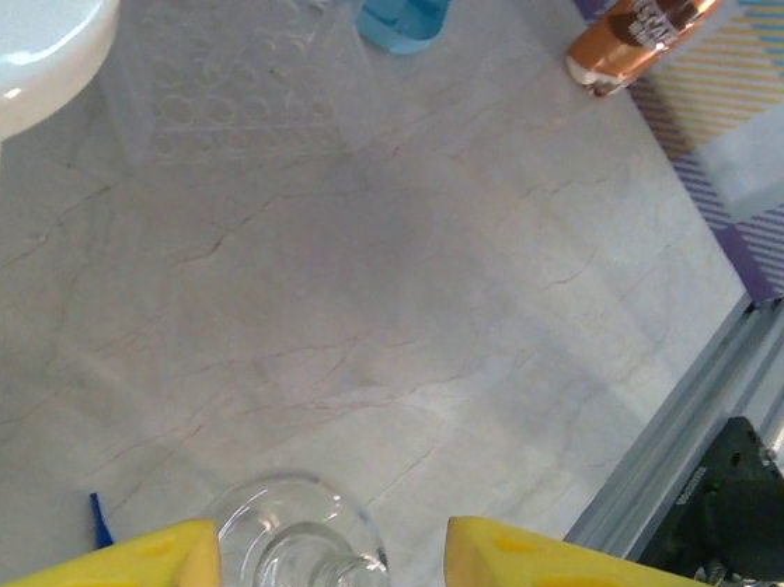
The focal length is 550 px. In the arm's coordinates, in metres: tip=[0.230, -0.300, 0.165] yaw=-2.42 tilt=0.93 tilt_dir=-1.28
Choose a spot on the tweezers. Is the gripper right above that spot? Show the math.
Tweezers: pixel (100, 526)
Going straight down, the gripper lands at: (148, 546)
Error right in the picture ≈ -0.019 m
Error up in the picture ≈ 0.007 m
Picture right, in the arm's axes = (cos(yaw), sin(yaw)) = (cos(-2.42), sin(-2.42)) = (-0.751, -0.661)
Picture up, in the arm's axes = (-sin(yaw), cos(yaw)) = (0.661, -0.751)
Move = error right × picture right + error up × picture up = -0.019 × (-0.751, -0.661) + 0.007 × (0.661, -0.751) = (0.019, 0.007) m
Goal = tip + move = (0.230, -0.300) + (0.019, 0.007) = (0.249, -0.293) m
Distance to move = √(0.019² + 0.007²) = 0.02025 m
Lined up (within 0.02 m)? 0.02025 ≥ 0.02, so no
